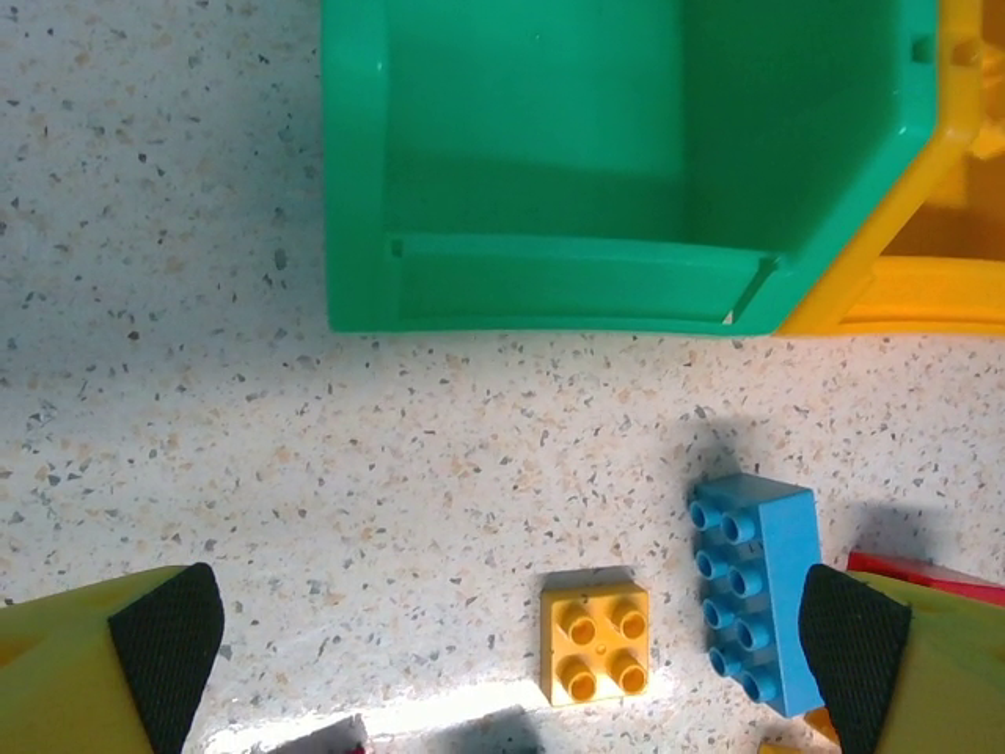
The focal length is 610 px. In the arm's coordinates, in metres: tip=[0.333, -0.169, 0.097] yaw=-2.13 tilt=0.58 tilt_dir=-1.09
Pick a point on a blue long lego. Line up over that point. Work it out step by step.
Blue long lego: at (757, 589)
Where the gripper would land: (419, 502)
Gap right in the image ≈ 0.091 m
Gap up in the image ≈ -0.025 m
Image right, in the arm's axes = (cos(yaw), sin(yaw)) = (cos(-2.13), sin(-2.13)) = (-0.531, -0.848)
Image up, in the arm's axes = (-sin(yaw), cos(yaw)) = (0.848, -0.531)
Move = gap right × image right + gap up × image up = 0.091 × (-0.531, -0.848) + (-0.025) × (0.848, -0.531) = (-0.070, -0.064) m
Target = tip + move = (0.333, -0.169) + (-0.070, -0.064) = (0.263, -0.233) m
Distance to move = √((-0.070)² + (-0.064)²) = 0.095 m
Already lined up (within 0.02 m)? 0.095 ≥ 0.02, so no
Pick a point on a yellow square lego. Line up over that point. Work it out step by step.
Yellow square lego: at (597, 636)
Where the gripper would land: (419, 502)
Gap right in the image ≈ 0.051 m
Gap up in the image ≈ -0.041 m
Image right, in the arm's axes = (cos(yaw), sin(yaw)) = (cos(-2.13), sin(-2.13)) = (-0.531, -0.848)
Image up, in the arm's axes = (-sin(yaw), cos(yaw)) = (0.848, -0.531)
Move = gap right × image right + gap up × image up = 0.051 × (-0.531, -0.848) + (-0.041) × (0.848, -0.531) = (-0.062, -0.021) m
Target = tip + move = (0.333, -0.169) + (-0.062, -0.021) = (0.271, -0.190) m
Distance to move = √((-0.062)² + (-0.021)²) = 0.065 m
Already lined up (within 0.02 m)? 0.065 ≥ 0.02, so no
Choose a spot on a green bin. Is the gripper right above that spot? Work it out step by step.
Green bin: at (628, 157)
Where the gripper would land: (419, 502)
Gap right in the image ≈ 0.064 m
Gap up in the image ≈ 0.104 m
Image right, in the arm's axes = (cos(yaw), sin(yaw)) = (cos(-2.13), sin(-2.13)) = (-0.531, -0.848)
Image up, in the arm's axes = (-sin(yaw), cos(yaw)) = (0.848, -0.531)
Move = gap right × image right + gap up × image up = 0.064 × (-0.531, -0.848) + 0.104 × (0.848, -0.531) = (0.054, -0.109) m
Target = tip + move = (0.333, -0.169) + (0.054, -0.109) = (0.387, -0.278) m
Distance to move = √(0.054² + (-0.109)²) = 0.122 m
Lined up (within 0.02 m)? 0.122 ≥ 0.02, so no
